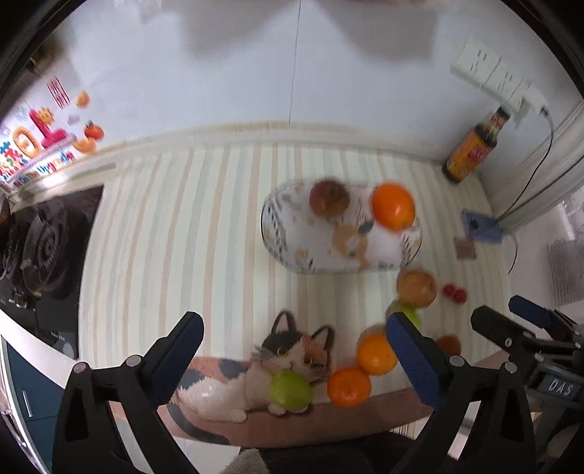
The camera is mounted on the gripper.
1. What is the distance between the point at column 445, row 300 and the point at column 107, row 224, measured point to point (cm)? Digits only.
68.8
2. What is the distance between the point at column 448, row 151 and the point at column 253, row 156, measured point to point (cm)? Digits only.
46.4
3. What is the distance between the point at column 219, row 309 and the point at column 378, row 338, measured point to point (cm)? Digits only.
23.5
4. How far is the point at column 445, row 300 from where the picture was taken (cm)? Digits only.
34.2
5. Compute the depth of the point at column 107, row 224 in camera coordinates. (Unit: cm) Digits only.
34.5
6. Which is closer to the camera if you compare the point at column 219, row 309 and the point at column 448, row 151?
point at column 219, row 309
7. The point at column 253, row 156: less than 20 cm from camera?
No.
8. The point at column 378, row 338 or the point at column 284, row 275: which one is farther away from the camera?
point at column 284, row 275
